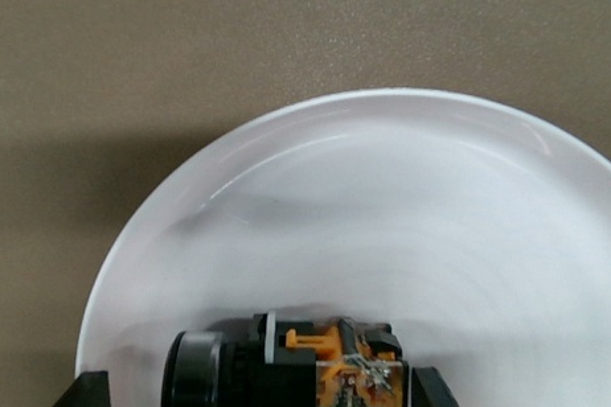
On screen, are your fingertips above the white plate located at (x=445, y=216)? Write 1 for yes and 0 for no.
0
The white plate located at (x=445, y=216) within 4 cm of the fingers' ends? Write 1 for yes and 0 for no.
0
